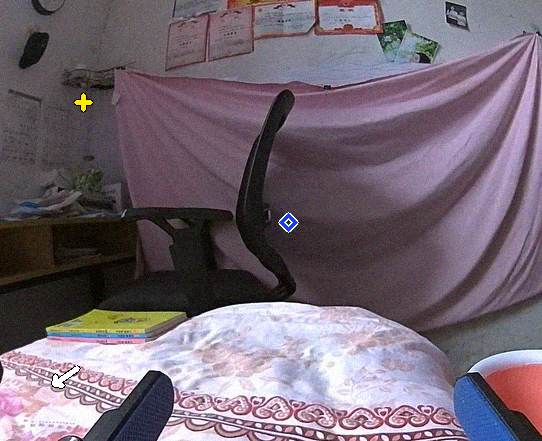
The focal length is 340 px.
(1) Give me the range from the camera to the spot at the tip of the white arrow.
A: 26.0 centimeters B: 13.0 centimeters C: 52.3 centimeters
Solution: A
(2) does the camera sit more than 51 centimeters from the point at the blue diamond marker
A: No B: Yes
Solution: B
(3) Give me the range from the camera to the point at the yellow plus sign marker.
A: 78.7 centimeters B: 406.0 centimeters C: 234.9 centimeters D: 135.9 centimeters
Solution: D
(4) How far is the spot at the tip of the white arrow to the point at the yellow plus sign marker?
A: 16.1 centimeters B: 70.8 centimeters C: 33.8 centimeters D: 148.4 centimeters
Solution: D
